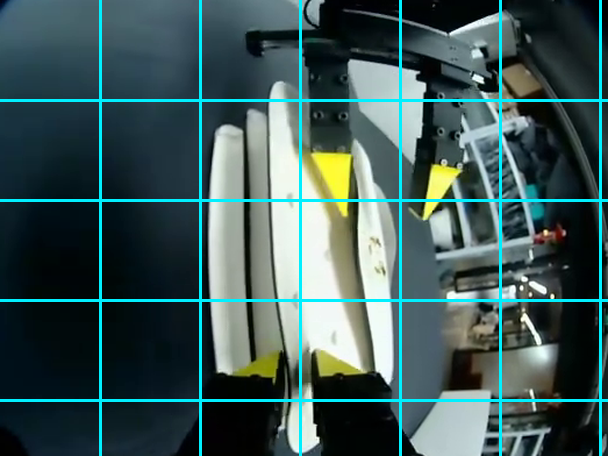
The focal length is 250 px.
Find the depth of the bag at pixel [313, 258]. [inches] 5
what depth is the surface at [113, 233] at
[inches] 4
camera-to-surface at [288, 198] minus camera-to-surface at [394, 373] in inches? -6
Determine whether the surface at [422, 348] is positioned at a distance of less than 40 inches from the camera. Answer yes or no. yes
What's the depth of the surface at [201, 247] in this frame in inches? 5
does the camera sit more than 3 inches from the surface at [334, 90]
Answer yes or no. yes
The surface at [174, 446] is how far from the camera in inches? 3
